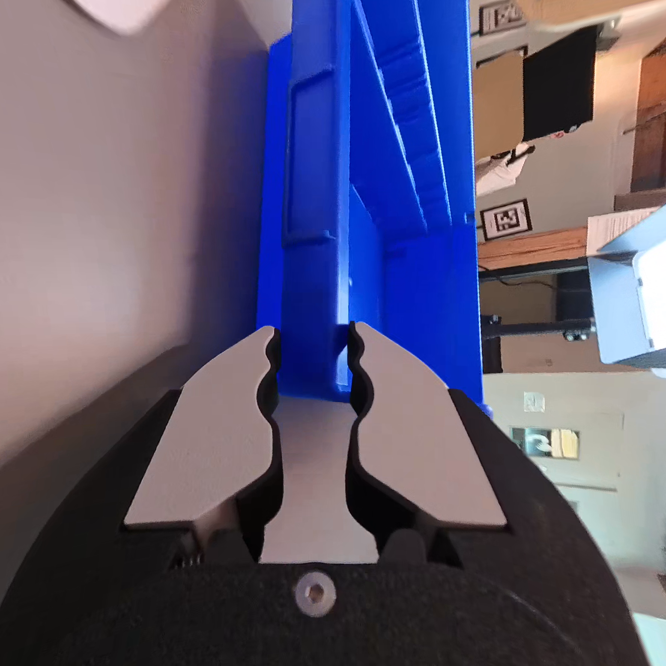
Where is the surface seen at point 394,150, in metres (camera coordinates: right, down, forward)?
(0.044, -0.132, 0.264)

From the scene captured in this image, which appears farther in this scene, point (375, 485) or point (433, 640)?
point (375, 485)

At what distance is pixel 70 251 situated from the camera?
92 millimetres

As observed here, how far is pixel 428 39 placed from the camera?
0.199m

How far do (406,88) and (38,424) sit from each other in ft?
0.814

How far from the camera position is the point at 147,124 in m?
0.119

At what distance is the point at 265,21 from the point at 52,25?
146mm

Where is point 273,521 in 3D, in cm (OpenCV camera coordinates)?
(-3.1, 9.9, 17.2)

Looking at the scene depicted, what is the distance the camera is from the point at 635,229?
52.3 centimetres

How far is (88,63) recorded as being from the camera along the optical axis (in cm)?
10.2

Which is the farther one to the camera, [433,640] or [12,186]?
[12,186]

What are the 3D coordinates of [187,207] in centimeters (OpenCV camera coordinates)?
(-5.6, -4.7, 13.3)

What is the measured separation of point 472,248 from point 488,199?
4.727 metres

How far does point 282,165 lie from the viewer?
0.600 ft

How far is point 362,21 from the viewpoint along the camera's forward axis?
0.178m

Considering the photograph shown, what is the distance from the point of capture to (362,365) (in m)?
0.103

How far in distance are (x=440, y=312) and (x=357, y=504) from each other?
1.190 ft

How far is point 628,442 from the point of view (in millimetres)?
4408

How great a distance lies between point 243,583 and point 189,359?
0.094 metres

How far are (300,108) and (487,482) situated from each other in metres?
0.157
